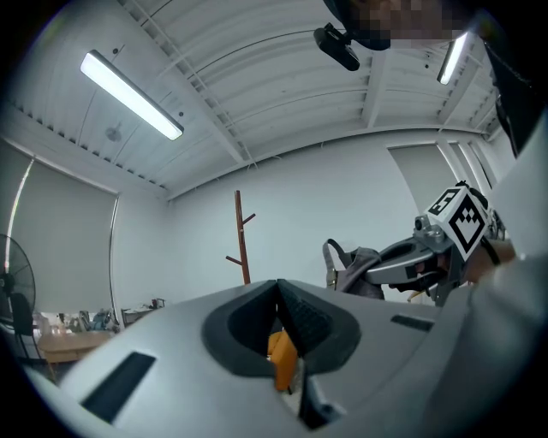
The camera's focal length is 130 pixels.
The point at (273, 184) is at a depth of 1.81 m.
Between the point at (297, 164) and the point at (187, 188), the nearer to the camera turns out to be the point at (297, 164).
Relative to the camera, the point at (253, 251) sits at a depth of 1.65 m.
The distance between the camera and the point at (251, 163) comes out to 2.01 m.
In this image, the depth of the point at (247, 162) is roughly 1.86 m.
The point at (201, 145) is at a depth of 1.57 m.
